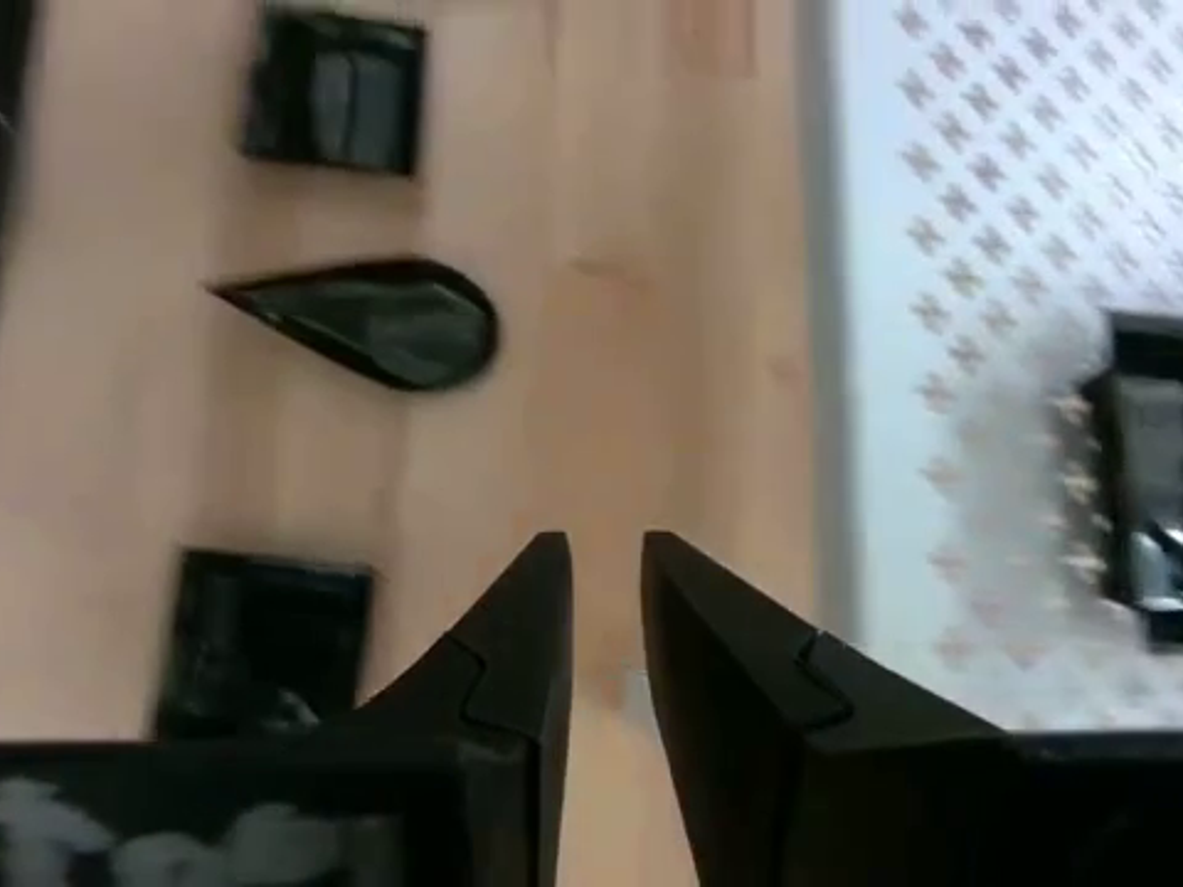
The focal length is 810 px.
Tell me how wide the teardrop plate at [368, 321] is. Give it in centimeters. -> 3.8 cm
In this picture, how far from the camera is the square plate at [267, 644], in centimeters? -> 25.1 cm
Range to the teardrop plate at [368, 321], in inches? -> 10.8 in
